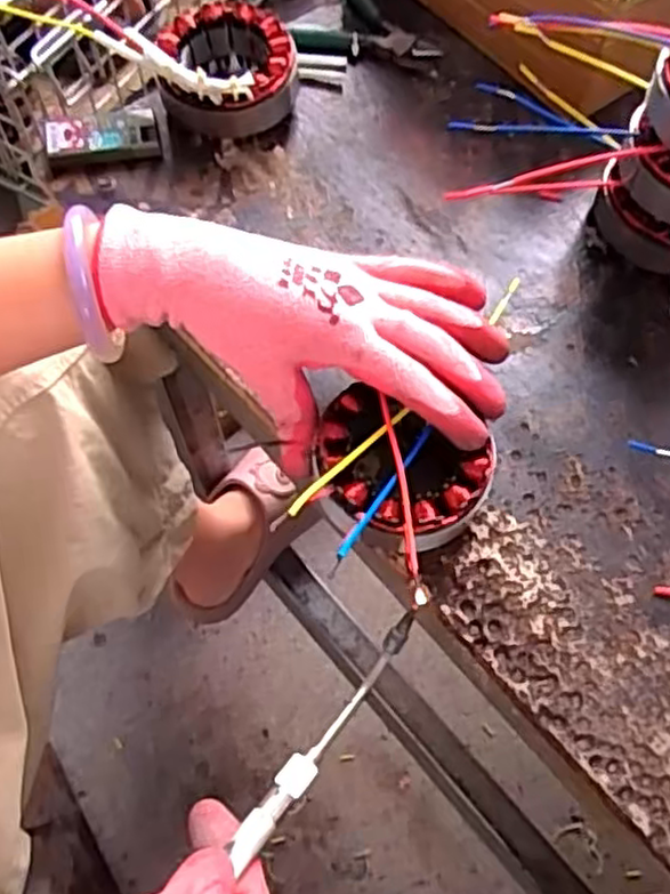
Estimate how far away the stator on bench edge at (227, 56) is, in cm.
50.5
